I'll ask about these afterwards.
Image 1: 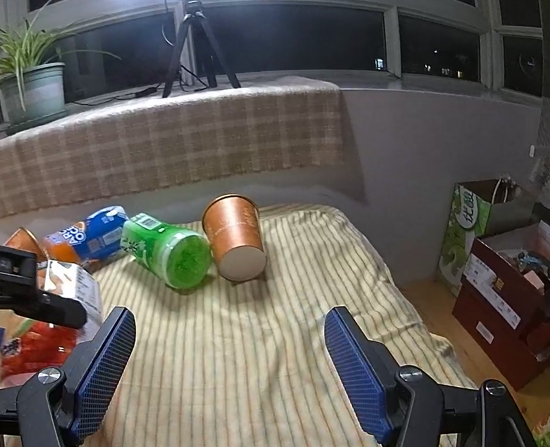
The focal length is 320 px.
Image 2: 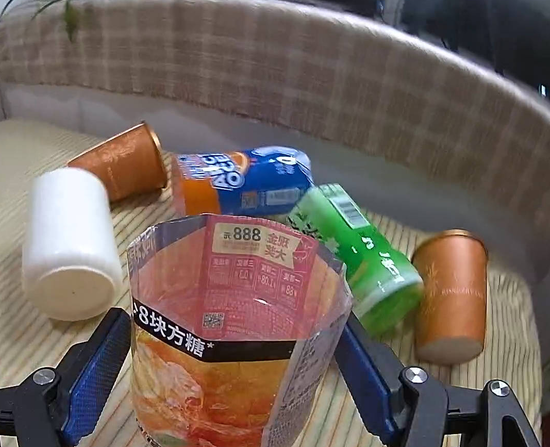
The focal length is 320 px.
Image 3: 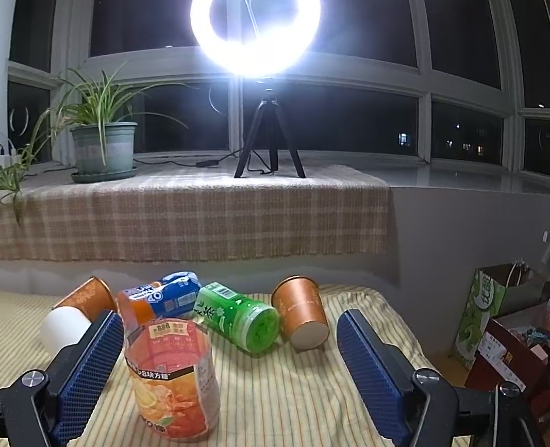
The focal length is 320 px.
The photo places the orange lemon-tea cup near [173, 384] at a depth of 21.9cm.
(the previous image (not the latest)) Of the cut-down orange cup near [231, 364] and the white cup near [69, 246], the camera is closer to the cut-down orange cup.
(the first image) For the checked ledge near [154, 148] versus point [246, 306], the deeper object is the checked ledge near [154, 148].
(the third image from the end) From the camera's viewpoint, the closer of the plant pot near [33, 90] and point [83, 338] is point [83, 338].
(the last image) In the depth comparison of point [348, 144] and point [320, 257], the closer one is point [320, 257].
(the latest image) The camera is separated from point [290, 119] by 127.8cm.
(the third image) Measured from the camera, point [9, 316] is 37.9cm away.
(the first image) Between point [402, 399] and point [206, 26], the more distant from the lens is point [206, 26].
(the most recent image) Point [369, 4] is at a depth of 118.9cm.
